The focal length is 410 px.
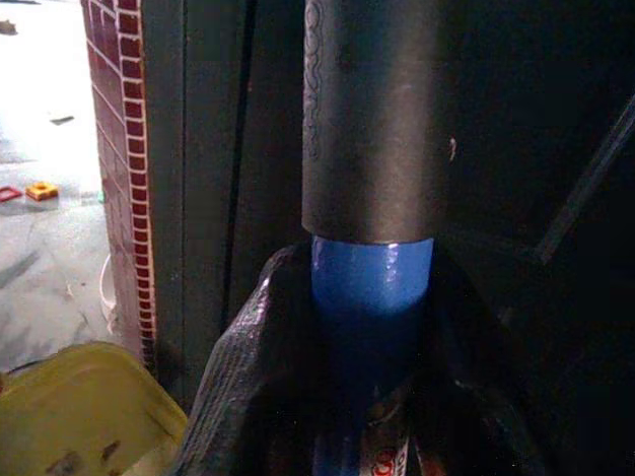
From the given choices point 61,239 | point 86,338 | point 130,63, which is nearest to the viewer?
point 130,63

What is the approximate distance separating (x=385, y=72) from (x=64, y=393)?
536mm

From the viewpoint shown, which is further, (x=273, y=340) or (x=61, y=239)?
(x=61, y=239)

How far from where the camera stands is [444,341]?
0.206 ft

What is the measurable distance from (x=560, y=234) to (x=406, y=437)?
1.488 ft

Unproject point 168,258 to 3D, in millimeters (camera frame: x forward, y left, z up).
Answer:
(525, 190, -26)

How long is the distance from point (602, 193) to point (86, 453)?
0.628 meters

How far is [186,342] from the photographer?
0.642m

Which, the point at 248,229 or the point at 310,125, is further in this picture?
the point at 248,229

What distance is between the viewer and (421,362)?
0.070 metres

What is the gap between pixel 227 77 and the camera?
16.36 inches

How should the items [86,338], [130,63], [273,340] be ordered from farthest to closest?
[86,338] → [130,63] → [273,340]

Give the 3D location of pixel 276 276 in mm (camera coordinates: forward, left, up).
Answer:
(74, 7, -7)

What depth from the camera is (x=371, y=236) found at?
0.061m

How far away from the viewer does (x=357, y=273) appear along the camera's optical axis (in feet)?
0.208

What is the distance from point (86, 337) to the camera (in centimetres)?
91.3

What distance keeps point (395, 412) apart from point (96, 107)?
55.5cm

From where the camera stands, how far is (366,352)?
6.8 cm

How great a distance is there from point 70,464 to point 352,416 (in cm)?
52.8

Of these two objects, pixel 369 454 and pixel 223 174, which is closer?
pixel 369 454

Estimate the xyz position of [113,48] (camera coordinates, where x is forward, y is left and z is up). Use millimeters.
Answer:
(380, 191, 177)

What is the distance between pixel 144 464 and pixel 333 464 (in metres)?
0.523

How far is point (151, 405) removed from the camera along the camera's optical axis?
1.673 feet
